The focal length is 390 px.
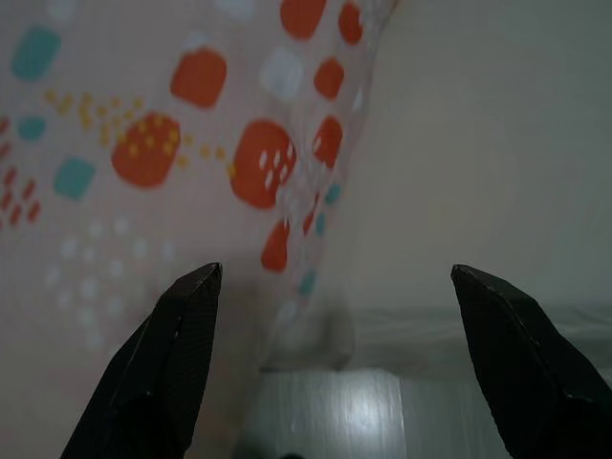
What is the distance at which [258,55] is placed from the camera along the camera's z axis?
21.4cm

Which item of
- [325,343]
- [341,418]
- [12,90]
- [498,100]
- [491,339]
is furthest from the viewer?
[341,418]

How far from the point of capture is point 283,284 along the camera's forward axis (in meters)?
0.228

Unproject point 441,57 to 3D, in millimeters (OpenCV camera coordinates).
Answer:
(135, -165, 384)

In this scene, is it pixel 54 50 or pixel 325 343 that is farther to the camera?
pixel 325 343

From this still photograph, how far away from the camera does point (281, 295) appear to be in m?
0.228

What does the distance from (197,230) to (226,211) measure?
0.69 inches

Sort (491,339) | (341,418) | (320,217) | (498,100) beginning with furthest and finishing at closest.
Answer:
(341,418) → (498,100) → (320,217) → (491,339)

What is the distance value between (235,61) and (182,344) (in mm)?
170

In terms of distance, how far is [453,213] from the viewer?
0.319 m

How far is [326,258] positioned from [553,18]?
372mm

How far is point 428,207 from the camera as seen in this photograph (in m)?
0.319

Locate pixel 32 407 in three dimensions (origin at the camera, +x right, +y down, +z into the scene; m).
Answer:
(-0.118, 0.080, 0.166)

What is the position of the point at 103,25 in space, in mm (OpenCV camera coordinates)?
(-105, -103, 200)

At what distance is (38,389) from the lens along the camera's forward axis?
0.166m

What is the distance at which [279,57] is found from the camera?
220 millimetres

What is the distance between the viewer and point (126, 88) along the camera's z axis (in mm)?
194

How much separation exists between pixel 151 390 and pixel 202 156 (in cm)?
14.4

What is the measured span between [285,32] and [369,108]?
5.83 inches

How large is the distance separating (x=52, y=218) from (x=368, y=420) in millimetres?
655

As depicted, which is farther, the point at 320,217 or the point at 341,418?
the point at 341,418

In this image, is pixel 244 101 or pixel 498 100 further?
pixel 498 100

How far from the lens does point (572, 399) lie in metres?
0.065
